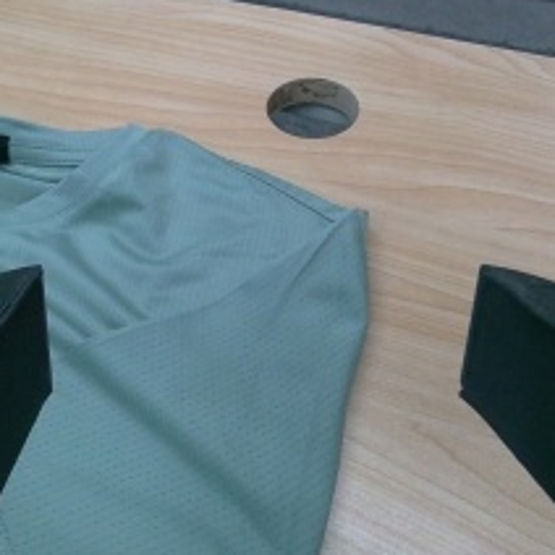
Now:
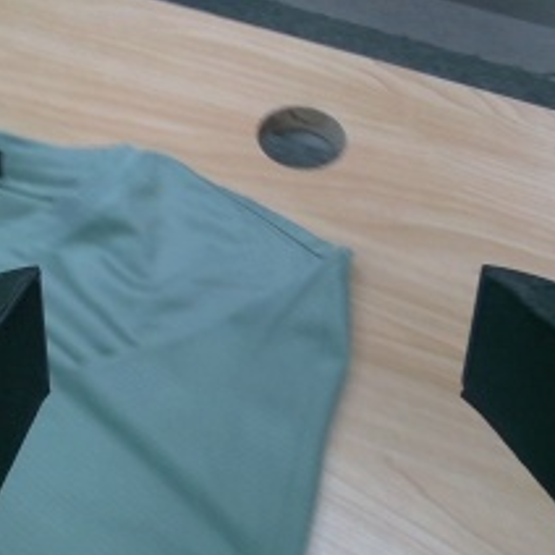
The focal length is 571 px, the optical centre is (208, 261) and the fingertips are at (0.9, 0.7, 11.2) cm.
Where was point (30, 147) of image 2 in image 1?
[36, 132]
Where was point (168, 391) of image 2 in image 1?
[179, 362]
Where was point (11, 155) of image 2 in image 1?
[18, 141]
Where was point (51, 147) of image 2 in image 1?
[57, 132]
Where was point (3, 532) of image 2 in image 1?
[12, 508]
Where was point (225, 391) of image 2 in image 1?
[238, 359]
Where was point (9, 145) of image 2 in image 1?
[15, 130]
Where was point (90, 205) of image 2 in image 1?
[97, 184]
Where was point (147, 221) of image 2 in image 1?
[155, 196]
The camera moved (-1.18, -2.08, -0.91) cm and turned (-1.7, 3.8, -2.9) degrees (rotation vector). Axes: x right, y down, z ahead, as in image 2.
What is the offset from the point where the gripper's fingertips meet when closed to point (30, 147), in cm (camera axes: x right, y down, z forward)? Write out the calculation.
Same point in image 1: (36, 132)
Lens distortion: small
Corrected for the turn = (36, 132) rotated by (1.7, -3.8, 2.9) degrees = (0, 101)
Disparity in y = 101 - 147 = -46 px
Pixels from centre = 101 - 261 = -160 px
Depth = (focal length * move down - pixels from centre * move ahead) / disparity = (571 * (-2.08) - (-160) * (-0.91)) / (-46) = (-1187.68 - 145.6) / (-46) = -1333.28 / (-46) = 29.0 cm
Right of the camera = (x - centre x) * depth / focal length = (30 - 208) * 29.0 / 571 = -9.0 cm
Down from the camera = (y - centre y) * depth / focal length = (147 - 261) * 29.0 / 571 = -5.8 cm
Offset = (right, down, depth) - fingertips = (-9.0, -5.8, 29.0) - (0.9, 0.7, 11.2) = (-9.9, -6.5, 17.8) cm
Between the fingers? no
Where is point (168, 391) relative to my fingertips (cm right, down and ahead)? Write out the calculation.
Same point in image 1: (179, 362)
Lens distortion: small
Corrected for the turn = (179, 362) rotated by (1.7, -3.8, 2.9) degrees = (136, 343)
Disparity in y = 343 - 391 = -48 px
Pixels from centre = 343 - 261 = 82 px
Depth = (focal length * move down - pixels from centre * move ahead) / disparity = (571 * (-2.08) - 82 * (-0.91)) / (-48) = (-1187.68 - (-74.62)) / (-48) = -1113.06 / (-48) = 23.2 cm
Right of the camera = (x - centre x) * depth / focal length = (168 - 208) * 23.2 / 571 = -1.6 cm
Down from the camera = (y - centre y) * depth / focal length = (391 - 261) * 23.2 / 571 = 5.3 cm
Offset = (right, down, depth) - fingertips = (-1.6, 5.3, 23.2) - (0.9, 0.7, 11.2) = (-2.5, 4.6, 12.0) cm
Between the fingers? no
